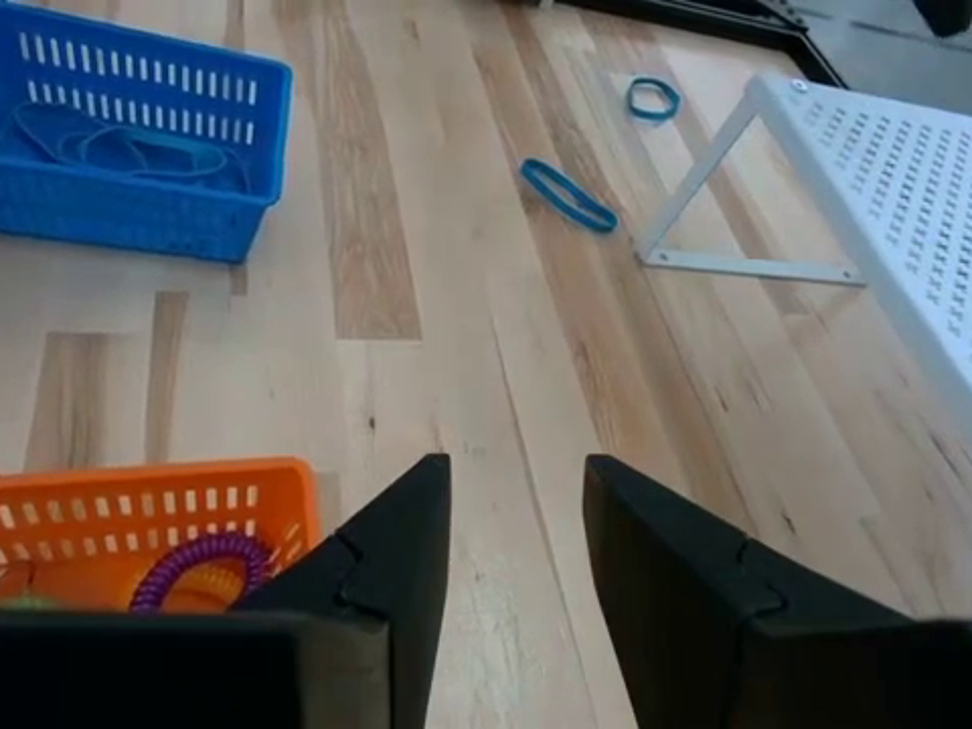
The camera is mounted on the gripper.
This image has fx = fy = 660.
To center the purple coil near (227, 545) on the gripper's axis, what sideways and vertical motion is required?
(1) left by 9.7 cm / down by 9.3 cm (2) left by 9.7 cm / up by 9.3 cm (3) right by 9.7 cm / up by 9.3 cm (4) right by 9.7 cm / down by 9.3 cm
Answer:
1
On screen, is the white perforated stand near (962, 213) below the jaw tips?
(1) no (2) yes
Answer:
1
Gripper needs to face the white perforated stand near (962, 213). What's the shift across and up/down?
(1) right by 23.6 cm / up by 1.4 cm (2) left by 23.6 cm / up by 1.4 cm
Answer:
1
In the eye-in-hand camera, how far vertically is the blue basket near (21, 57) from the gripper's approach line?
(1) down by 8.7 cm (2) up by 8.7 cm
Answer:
2
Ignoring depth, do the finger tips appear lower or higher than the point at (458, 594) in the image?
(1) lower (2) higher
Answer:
2
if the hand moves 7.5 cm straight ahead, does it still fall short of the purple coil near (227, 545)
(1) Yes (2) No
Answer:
1
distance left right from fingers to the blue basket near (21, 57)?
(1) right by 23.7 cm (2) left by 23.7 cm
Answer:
2
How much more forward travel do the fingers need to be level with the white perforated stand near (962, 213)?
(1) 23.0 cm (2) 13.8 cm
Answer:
1
